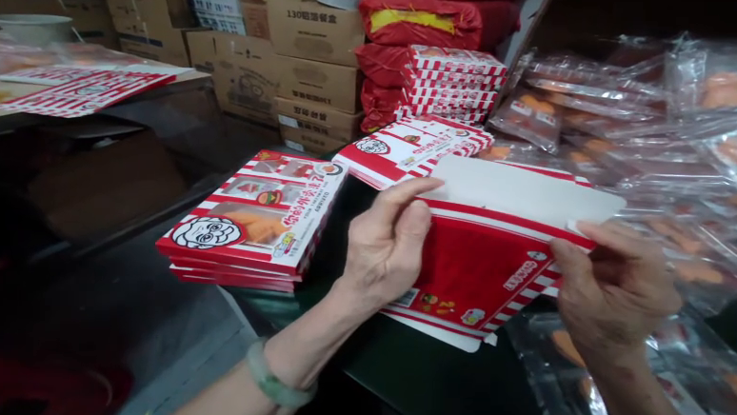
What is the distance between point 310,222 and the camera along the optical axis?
13.03 inches

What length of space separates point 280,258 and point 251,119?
6.014 ft

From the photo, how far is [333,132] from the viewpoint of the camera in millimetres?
1522

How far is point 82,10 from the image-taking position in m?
1.692

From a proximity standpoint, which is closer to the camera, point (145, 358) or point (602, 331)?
point (602, 331)

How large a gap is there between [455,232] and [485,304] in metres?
0.113

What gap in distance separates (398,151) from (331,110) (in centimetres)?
112.4

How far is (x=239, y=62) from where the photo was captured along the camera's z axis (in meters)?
1.545

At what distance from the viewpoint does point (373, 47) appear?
1033mm

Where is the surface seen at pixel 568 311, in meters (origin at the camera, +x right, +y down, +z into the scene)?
(0.132, 0.090, 0.210)

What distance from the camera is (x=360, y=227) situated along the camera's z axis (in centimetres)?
20.2

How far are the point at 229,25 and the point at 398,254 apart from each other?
2237 mm

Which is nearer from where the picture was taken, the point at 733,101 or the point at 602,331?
the point at 602,331

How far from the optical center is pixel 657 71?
513 millimetres

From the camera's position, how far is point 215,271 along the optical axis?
33.5 centimetres

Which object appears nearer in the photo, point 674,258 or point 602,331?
point 602,331

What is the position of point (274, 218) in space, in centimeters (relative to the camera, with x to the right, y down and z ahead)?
(-9.8, 1.3, 33.0)

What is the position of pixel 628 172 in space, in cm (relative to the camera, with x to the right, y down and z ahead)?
(41.6, -7.3, 44.2)

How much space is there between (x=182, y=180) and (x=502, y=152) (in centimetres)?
131.6

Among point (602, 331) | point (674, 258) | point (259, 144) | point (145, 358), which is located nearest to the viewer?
point (602, 331)

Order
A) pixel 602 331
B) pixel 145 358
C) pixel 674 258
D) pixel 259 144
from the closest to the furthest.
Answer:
pixel 602 331, pixel 674 258, pixel 145 358, pixel 259 144

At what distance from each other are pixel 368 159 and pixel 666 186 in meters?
0.456

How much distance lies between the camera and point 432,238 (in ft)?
0.797
